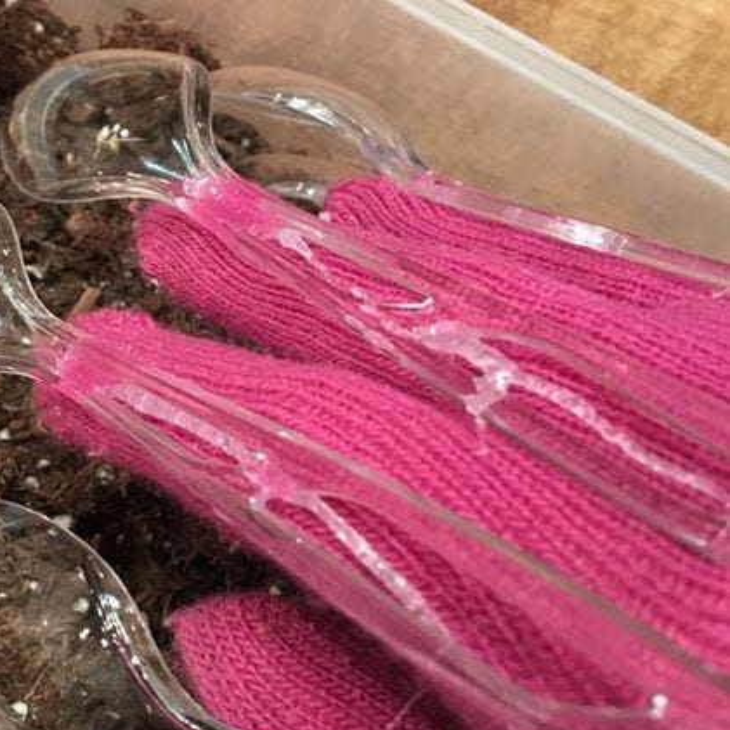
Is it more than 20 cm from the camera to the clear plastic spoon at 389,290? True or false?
true

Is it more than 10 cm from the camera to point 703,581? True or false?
true

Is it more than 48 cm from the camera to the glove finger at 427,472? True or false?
false

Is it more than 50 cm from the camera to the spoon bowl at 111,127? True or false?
false

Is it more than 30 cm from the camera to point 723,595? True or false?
false

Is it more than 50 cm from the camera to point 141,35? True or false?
false

